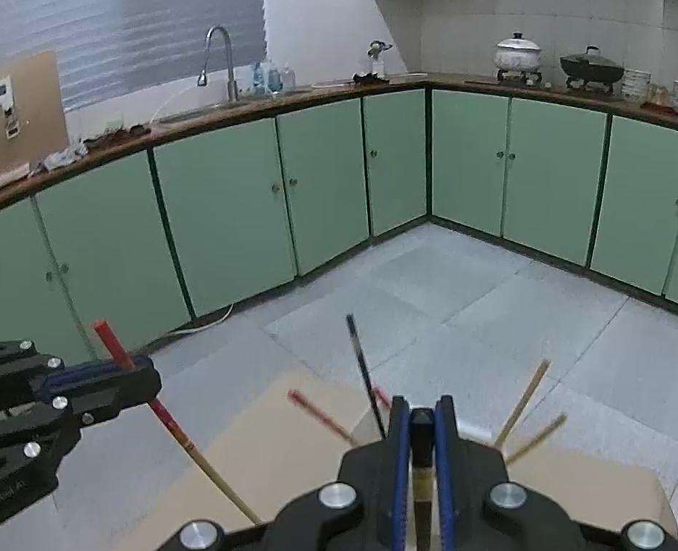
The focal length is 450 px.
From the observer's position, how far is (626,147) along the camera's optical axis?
1.388 m

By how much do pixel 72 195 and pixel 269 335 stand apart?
0.893 m

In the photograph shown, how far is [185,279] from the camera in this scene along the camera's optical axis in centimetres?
163.5

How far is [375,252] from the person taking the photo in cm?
217.6

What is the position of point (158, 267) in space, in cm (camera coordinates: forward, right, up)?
(155.7, -67.0, 3.6)

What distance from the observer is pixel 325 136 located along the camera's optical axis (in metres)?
1.798

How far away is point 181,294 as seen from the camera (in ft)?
5.409

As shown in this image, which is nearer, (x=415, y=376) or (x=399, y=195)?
(x=415, y=376)

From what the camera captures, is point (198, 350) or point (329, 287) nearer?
point (198, 350)

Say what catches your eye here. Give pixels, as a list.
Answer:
- dark chopstick (362, 368)

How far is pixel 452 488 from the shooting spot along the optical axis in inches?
3.17

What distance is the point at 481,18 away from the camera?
7.187 ft

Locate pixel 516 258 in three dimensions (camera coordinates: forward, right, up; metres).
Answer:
(1.969, 0.827, 0.085)

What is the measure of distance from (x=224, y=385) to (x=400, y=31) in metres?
2.272

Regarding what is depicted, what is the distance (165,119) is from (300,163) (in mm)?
643

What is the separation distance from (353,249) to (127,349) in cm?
117.4

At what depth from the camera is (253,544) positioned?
2.87 inches

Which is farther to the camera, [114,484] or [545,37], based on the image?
[545,37]
